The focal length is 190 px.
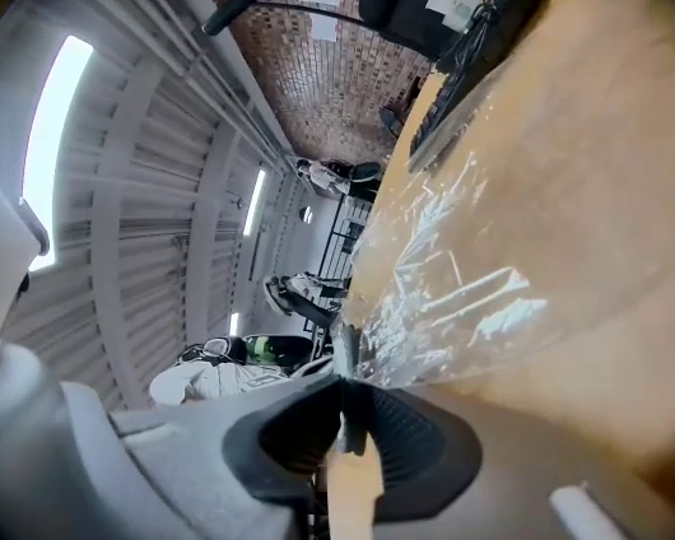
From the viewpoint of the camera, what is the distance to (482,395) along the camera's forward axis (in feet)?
0.23

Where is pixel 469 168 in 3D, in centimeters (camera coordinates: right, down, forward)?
(11.2, -9.0, 13.4)

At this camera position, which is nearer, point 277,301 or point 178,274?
point 277,301

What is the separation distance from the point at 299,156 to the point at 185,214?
306.5cm

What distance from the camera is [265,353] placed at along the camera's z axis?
1063mm

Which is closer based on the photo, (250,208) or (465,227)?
(465,227)

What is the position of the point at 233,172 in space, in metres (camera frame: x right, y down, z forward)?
(-1.934, -1.802, 3.180)

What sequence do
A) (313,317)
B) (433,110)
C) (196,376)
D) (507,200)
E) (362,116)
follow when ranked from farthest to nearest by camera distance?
(362,116)
(313,317)
(196,376)
(433,110)
(507,200)

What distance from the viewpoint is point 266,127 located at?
3166mm

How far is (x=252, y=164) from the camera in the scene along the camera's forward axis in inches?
146.33

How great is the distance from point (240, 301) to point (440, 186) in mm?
5349

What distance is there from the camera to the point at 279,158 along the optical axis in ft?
13.36

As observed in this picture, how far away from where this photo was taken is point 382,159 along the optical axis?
3219 mm

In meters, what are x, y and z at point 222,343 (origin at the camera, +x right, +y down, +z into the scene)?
(-0.691, 0.423, 1.015)

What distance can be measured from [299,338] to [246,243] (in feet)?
13.18

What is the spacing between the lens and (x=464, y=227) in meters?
0.13

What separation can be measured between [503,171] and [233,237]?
4621 mm

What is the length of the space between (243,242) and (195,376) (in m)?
4.19

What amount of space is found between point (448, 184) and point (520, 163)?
0.09 m

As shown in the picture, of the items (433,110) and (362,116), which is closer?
(433,110)

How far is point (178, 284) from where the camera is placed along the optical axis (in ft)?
8.63

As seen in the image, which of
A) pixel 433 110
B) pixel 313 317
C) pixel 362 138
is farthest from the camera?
pixel 362 138

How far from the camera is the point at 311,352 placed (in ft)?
3.88
